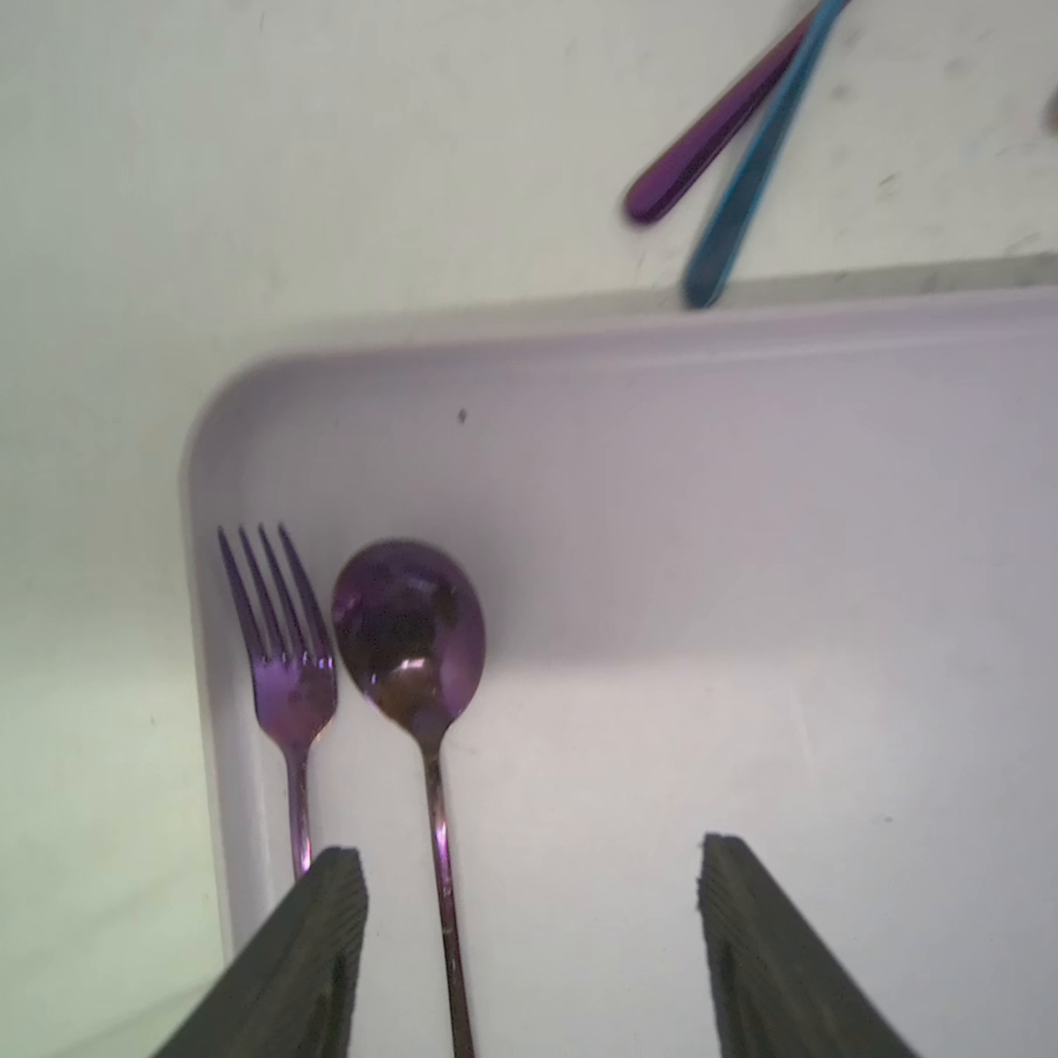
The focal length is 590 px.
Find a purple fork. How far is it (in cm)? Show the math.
Location: (294, 674)
Endpoints: (254, 704), (336, 687)
Size in pixels = sqrt((336 - 254)^2 + (704 - 687)^2) = 84 px
True size: about 2.3 cm
Depth = focal length * true size / size in pixels = 590 * 2.3 / 84 = 16.2 cm
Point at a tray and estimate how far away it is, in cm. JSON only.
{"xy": [898, 570], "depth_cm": 15.7}
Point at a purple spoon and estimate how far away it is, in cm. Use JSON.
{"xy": [658, 189], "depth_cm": 15.3}
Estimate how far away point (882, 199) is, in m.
0.155
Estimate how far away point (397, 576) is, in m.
0.142
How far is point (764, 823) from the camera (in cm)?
16.4
